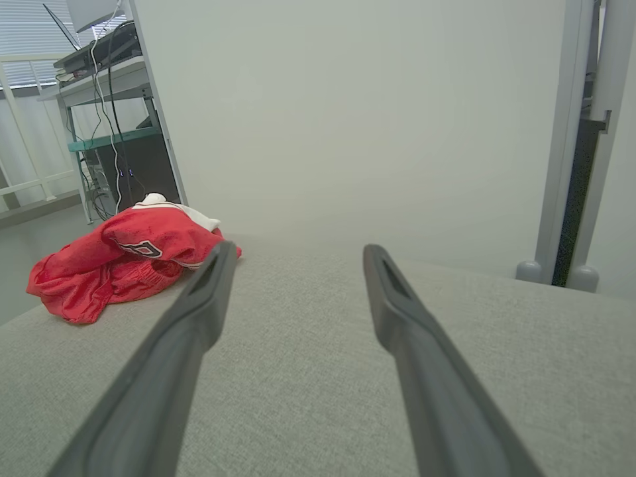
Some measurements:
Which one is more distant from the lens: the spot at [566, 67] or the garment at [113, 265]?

the spot at [566, 67]

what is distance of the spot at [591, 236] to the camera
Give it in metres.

0.549 m

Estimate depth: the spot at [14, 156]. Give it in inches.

83.1 in

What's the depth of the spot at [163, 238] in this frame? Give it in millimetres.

374 mm

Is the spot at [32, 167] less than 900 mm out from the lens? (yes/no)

no

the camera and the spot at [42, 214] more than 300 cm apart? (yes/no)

no

